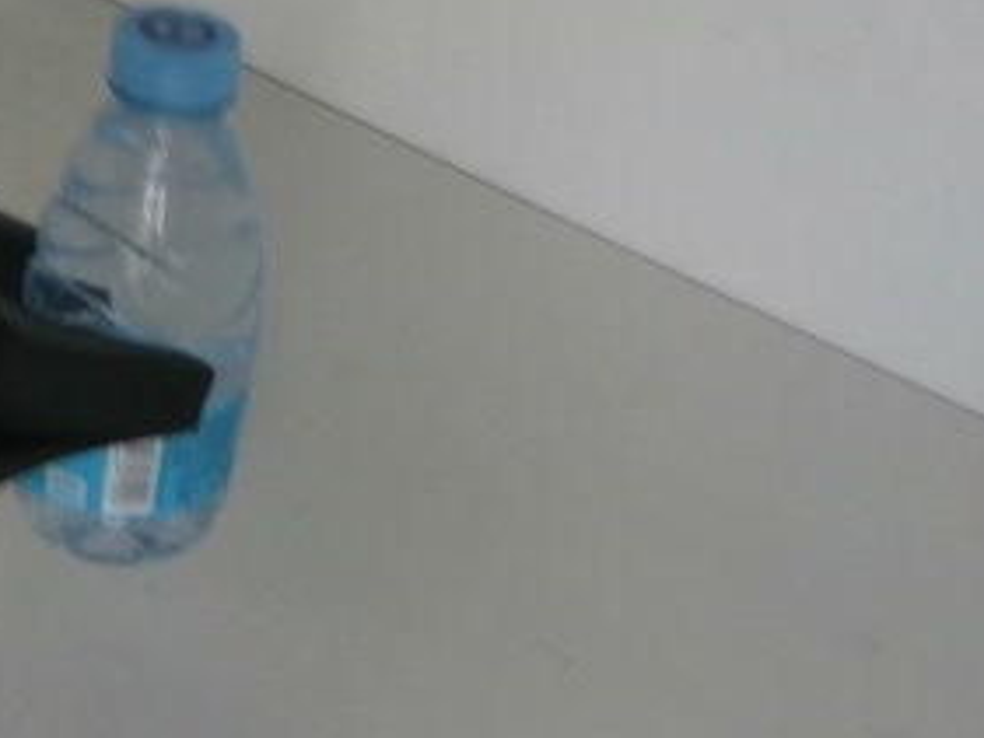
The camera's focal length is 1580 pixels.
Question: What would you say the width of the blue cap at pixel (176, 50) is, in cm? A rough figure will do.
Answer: 3

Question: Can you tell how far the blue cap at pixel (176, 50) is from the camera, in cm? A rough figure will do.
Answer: 39

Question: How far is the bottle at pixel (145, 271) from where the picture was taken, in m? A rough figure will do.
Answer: 0.41

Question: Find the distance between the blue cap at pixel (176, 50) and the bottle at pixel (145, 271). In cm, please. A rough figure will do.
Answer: 6

